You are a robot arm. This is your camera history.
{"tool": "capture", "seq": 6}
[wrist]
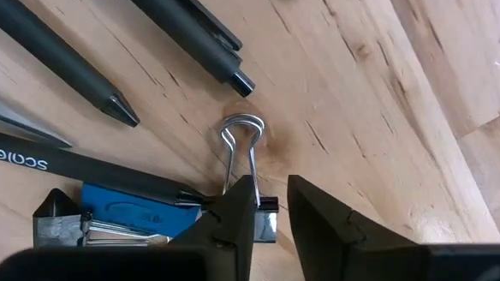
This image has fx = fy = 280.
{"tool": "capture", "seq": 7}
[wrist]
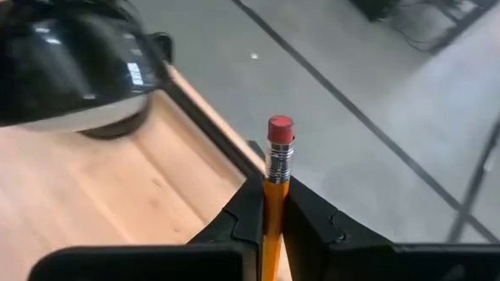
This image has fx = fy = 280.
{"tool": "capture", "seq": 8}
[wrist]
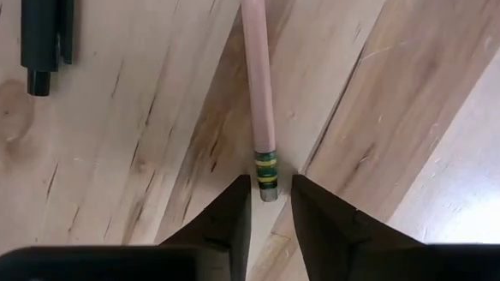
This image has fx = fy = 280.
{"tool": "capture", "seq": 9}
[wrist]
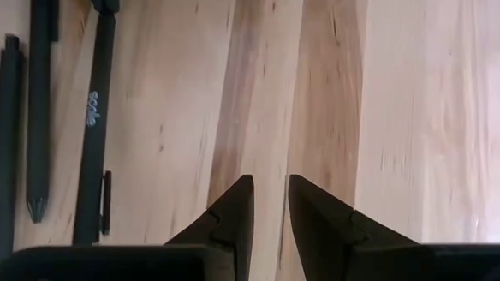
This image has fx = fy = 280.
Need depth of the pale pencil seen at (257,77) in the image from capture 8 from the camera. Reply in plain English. The z-distance from the camera to the pale pencil seen at (257,77) in the image from capture 8 is 3.7 inches.
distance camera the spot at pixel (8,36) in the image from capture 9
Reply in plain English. The camera is separated from the spot at pixel (8,36) in the image from capture 9 by 6.2 inches.
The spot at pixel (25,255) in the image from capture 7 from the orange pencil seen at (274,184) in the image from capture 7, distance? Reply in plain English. The estimated distance from the orange pencil seen at (274,184) in the image from capture 7 to the spot at pixel (25,255) in the image from capture 7 is 14.9 inches.
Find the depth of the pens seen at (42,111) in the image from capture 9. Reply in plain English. The scene depth at the pens seen at (42,111) in the image from capture 9 is 6.0 inches.
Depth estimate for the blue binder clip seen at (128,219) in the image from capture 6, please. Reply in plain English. The depth of the blue binder clip seen at (128,219) in the image from capture 6 is 5.0 inches.
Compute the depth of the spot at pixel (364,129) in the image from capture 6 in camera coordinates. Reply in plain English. Seen from the camera, the spot at pixel (364,129) in the image from capture 6 lies at a depth of 4.6 inches.
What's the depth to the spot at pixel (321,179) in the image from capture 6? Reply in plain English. The scene depth at the spot at pixel (321,179) in the image from capture 6 is 5.0 inches.
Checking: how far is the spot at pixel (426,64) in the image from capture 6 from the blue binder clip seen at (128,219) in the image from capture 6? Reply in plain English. The actual distance between the spot at pixel (426,64) in the image from capture 6 and the blue binder clip seen at (128,219) in the image from capture 6 is close to 5.5 inches.
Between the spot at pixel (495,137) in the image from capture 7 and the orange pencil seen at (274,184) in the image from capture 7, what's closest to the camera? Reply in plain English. Between the spot at pixel (495,137) in the image from capture 7 and the orange pencil seen at (274,184) in the image from capture 7, the one more in the foreground is the orange pencil seen at (274,184) in the image from capture 7.
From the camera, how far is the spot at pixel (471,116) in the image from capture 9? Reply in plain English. From where the picture was taken, the spot at pixel (471,116) in the image from capture 9 is about 7.6 inches away.
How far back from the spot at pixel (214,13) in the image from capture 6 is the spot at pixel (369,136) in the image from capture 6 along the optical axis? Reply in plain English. The range offset of the spot at pixel (369,136) in the image from capture 6 beyond the spot at pixel (214,13) in the image from capture 6 is 1.0 inches.
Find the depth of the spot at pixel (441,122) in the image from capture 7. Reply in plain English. The camera is separated from the spot at pixel (441,122) in the image from capture 7 by 80.3 inches.
